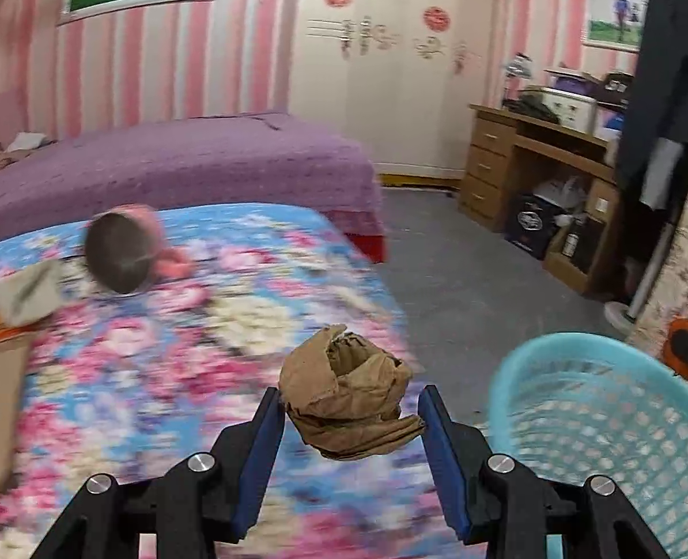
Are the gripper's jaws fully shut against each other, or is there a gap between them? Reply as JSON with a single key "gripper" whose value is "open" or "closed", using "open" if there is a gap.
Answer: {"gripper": "open"}
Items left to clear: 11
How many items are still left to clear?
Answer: There are 11 items left to clear.
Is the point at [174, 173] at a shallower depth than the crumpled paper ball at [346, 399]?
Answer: no
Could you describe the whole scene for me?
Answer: This is a room with pink and white striped walls, a bed with a purple cover, pale cabinet doors and a wooden desk with drawers. In front is a surface covered in a bright floral cloth, with a pink mug lying on its side. A two-fingered gripper is in the foreground with a crumpled piece of brown paper between its fingers.
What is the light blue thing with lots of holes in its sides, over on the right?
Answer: It is a round plastic basket with a lattice of holes.
